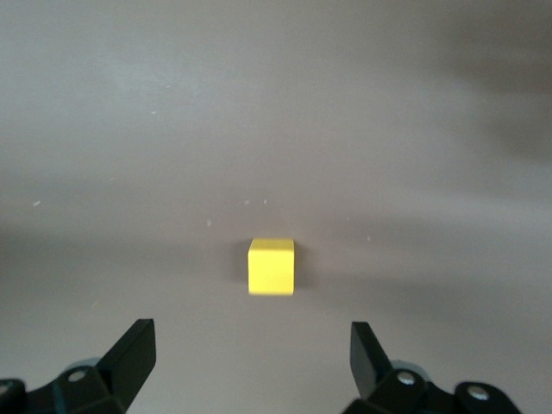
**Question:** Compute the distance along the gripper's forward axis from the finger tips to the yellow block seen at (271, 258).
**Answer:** 196 millimeters.

